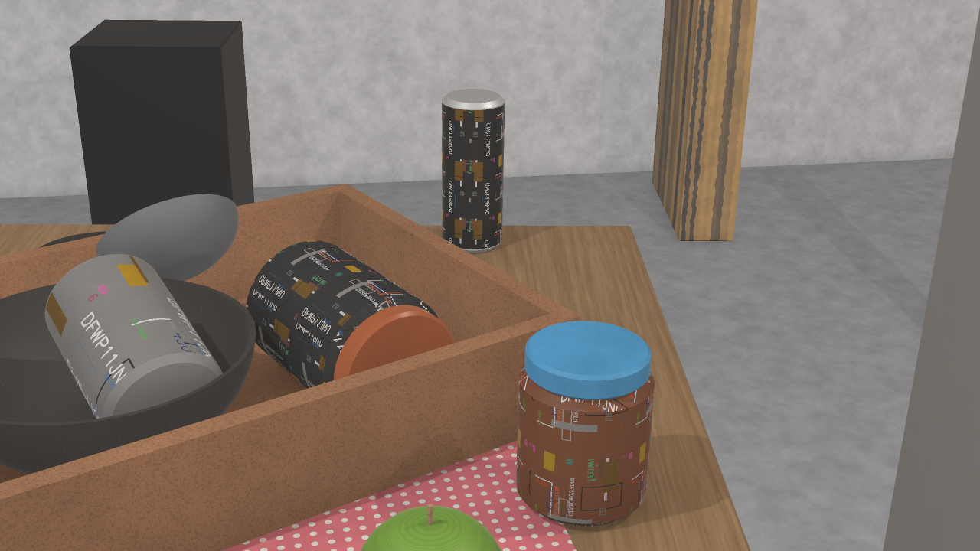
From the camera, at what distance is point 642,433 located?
0.663 m

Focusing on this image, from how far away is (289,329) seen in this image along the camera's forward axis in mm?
761

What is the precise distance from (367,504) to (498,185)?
0.398 m

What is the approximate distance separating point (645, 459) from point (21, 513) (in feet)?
1.076

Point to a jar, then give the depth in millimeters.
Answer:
[336,314], 734 millimeters

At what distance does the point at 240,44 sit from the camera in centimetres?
295.2

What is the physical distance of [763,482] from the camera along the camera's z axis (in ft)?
7.753

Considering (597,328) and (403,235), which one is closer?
(597,328)

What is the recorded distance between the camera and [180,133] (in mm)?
2776

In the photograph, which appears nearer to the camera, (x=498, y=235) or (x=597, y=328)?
(x=597, y=328)

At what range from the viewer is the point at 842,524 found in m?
2.238

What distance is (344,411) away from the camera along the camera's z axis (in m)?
0.669

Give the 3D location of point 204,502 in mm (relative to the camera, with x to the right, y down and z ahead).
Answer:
(-151, 120, 634)

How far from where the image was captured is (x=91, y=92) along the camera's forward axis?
8.962 feet

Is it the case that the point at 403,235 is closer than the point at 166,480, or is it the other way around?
the point at 166,480

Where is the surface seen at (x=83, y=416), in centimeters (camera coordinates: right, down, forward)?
(-26.0, 9.0, 76.6)

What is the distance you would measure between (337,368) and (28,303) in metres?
0.226

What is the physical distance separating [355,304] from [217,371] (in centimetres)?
9.2
